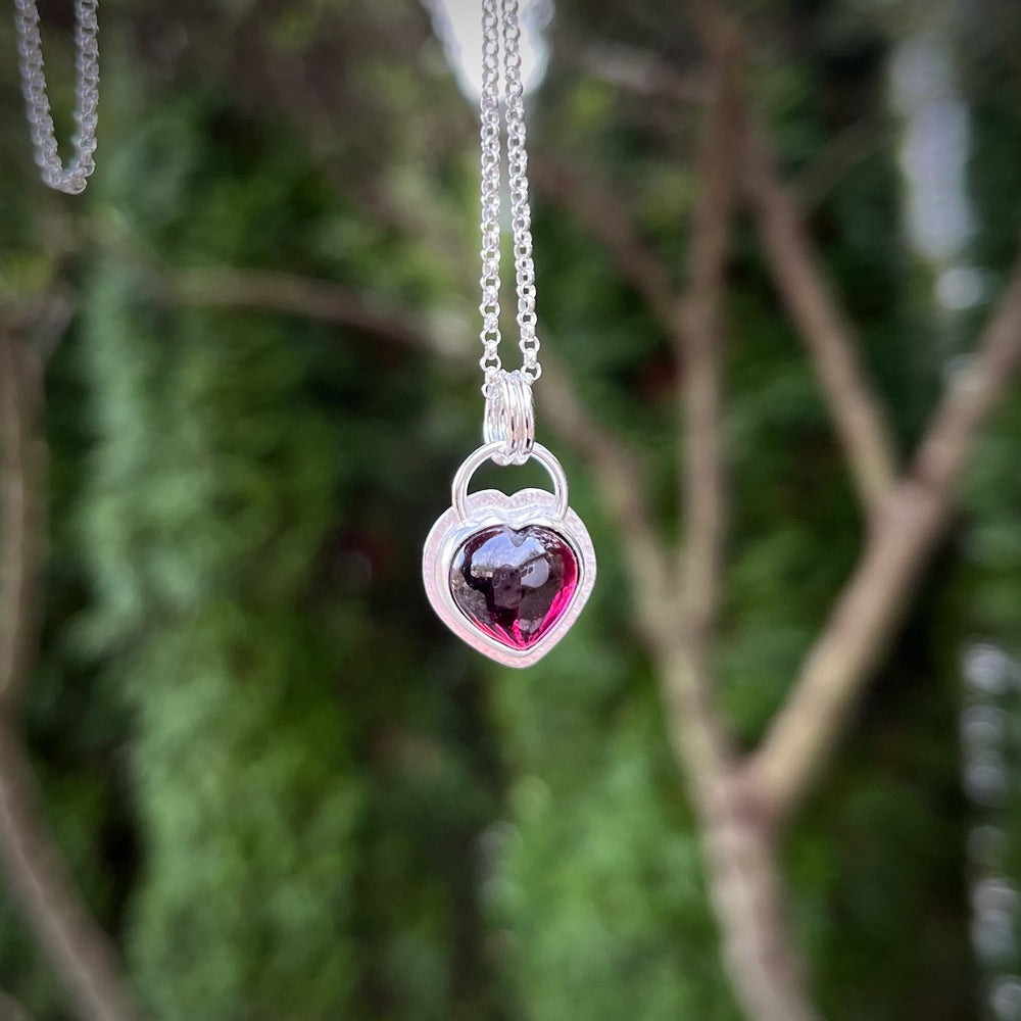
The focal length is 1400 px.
1. Looking at the picture, what's the actual width of the heart-shaped pendant at pixel [509, 566]? Reply in plain English.
The real-world width of the heart-shaped pendant at pixel [509, 566] is close to 14 mm.
2. Tell me the distance from the viewpoint to the loop of pendant at pixel [492, 455]. Reply in plain English.
The camera is separated from the loop of pendant at pixel [492, 455] by 110 mm.
3. The red heart gemstone at pixel [514, 582] width? Reply in plain English.
The true width of the red heart gemstone at pixel [514, 582] is 10 mm.
4. the hammered silver bezel at pixel [512, 518] how wide
Reply in plain English.
The real width of the hammered silver bezel at pixel [512, 518] is roughly 13 mm.
5. how far apart the heart-shaped pendant at pixel [509, 566] and the jump ring at pixel [511, 419]
Reply in plain English.
The vector from the heart-shaped pendant at pixel [509, 566] to the jump ring at pixel [511, 419] has a length of 11 mm.
